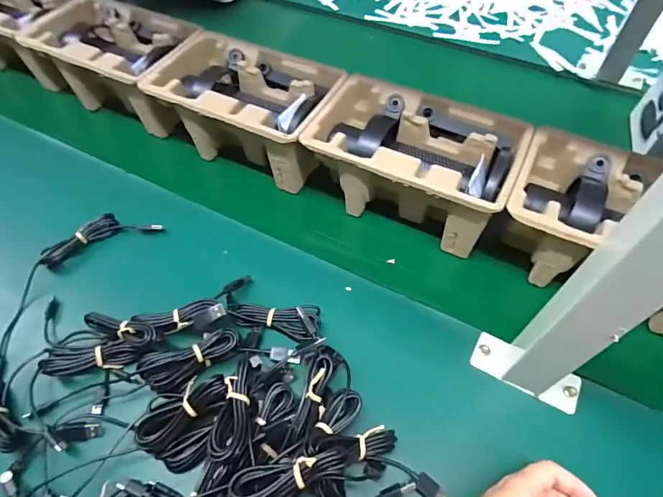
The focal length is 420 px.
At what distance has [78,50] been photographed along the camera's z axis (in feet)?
1.827

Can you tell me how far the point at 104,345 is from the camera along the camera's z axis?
42.9 cm

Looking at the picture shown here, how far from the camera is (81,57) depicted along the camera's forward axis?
55.3 cm

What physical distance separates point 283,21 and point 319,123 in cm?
50.7

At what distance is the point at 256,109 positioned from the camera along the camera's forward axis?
0.488 m

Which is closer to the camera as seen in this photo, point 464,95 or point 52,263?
point 52,263

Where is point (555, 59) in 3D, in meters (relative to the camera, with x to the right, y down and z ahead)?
(0.379, -0.321, 0.718)

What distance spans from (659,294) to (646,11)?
555mm

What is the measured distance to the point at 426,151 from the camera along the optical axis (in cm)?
50.2

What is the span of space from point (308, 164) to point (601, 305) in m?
0.378

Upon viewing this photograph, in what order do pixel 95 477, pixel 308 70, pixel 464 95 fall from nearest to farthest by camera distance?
1. pixel 95 477
2. pixel 308 70
3. pixel 464 95

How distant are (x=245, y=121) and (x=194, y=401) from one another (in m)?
0.297

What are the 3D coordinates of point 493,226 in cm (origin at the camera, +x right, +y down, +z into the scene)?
(18.9, -2.6, 49.3)

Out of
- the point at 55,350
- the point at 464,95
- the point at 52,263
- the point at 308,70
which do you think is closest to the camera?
the point at 55,350

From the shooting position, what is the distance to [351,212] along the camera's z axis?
1.745 ft

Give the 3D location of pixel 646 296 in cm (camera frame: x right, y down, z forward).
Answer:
(18.7, 2.8, 25.1)

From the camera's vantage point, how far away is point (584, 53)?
724mm

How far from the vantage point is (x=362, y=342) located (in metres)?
0.453

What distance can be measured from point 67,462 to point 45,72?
0.570m

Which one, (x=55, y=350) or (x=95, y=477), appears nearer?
(x=95, y=477)

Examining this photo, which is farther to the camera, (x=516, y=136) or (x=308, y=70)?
(x=308, y=70)

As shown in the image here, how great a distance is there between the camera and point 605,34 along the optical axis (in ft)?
2.475

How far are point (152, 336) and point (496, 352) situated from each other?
33.4 cm
